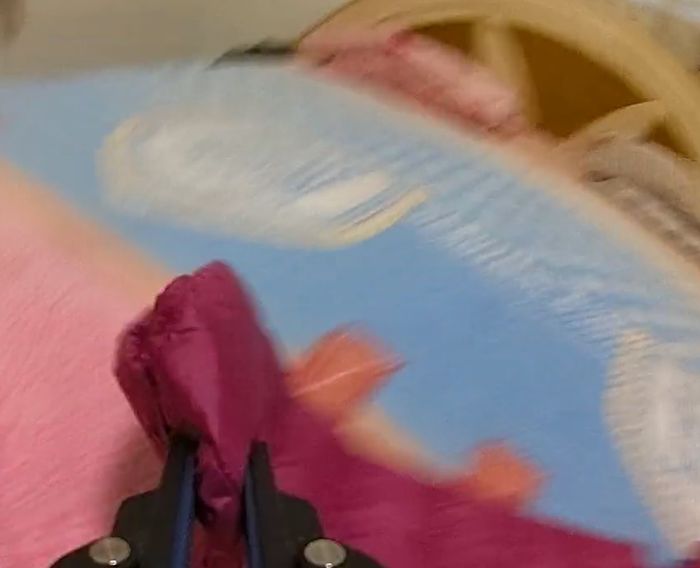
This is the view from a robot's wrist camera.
Which one is closer up, the spot at (x=394, y=351) or the spot at (x=374, y=100)? Reply in plain English. -> The spot at (x=394, y=351) is nearer.
Range to the spot at (x=365, y=327)? Reply in plain English. -> About 33.9 cm from the camera.
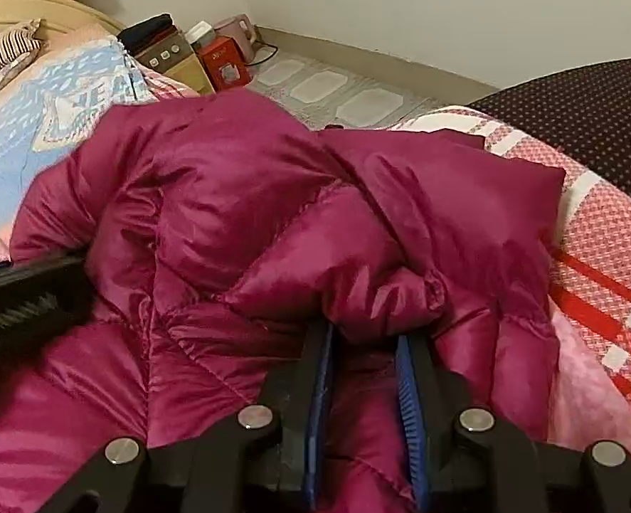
Which one is closer up, the spot at (x=264, y=205) or the spot at (x=490, y=54)? Reply in plain English. -> The spot at (x=264, y=205) is nearer.
Range to the spot at (x=529, y=407)? Reply in plain English. -> About 9.7 cm from the camera.
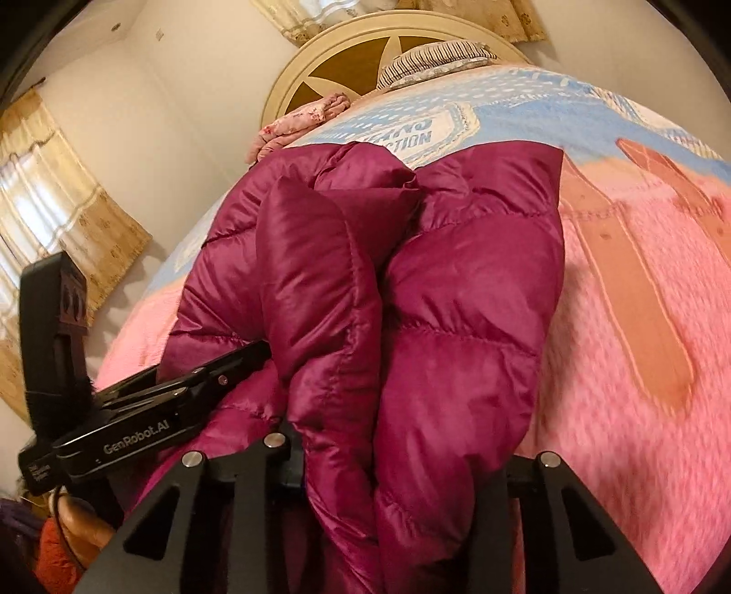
Which one is closer up, the spot at (x=360, y=168) or the spot at (x=278, y=475)? Reply in plain English. -> The spot at (x=278, y=475) is nearer.
Range to the spot at (x=375, y=129)? Reply in plain English. -> About 51.6 cm from the camera.
